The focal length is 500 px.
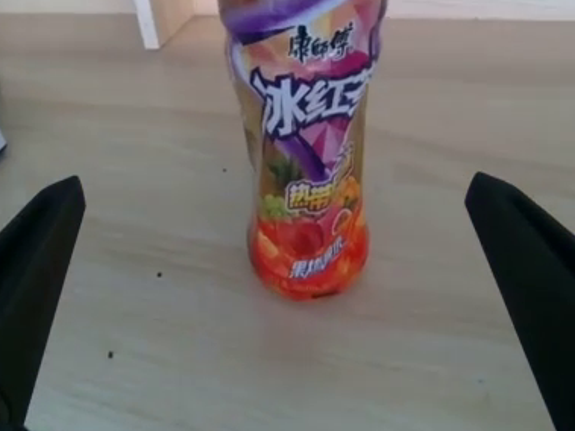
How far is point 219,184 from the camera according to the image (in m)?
0.347

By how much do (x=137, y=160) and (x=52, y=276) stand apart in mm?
292

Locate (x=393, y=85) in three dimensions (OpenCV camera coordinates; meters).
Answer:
(0.090, -0.111, 0.440)

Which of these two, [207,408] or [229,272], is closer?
[207,408]

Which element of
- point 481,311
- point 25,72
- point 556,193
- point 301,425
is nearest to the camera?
point 301,425

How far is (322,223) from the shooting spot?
0.738ft

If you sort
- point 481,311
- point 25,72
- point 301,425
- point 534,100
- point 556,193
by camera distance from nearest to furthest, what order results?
1. point 301,425
2. point 481,311
3. point 556,193
4. point 534,100
5. point 25,72

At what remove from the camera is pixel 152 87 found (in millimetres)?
465

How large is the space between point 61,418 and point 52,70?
1.352ft

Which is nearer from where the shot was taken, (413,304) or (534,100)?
(413,304)

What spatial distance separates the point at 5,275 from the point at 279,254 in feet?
0.539

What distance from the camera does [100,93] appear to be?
1.524 feet

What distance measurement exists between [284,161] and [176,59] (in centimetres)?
35.5

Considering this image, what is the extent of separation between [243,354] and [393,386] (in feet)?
0.230

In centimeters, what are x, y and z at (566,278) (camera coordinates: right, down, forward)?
(4.8, 1.1, 9.1)

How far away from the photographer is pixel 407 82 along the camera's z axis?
17.45 inches

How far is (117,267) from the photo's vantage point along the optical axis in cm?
28.9

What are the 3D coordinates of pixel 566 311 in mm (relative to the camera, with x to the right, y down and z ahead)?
(46, 16, 88)

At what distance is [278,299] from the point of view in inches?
10.51

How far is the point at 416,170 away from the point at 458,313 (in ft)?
0.400

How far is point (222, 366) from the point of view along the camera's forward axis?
0.776 ft

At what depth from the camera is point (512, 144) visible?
1.215ft
